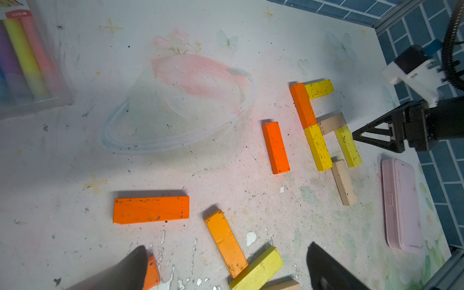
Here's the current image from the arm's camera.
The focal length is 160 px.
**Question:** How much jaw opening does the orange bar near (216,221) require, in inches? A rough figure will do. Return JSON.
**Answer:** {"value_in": 1}

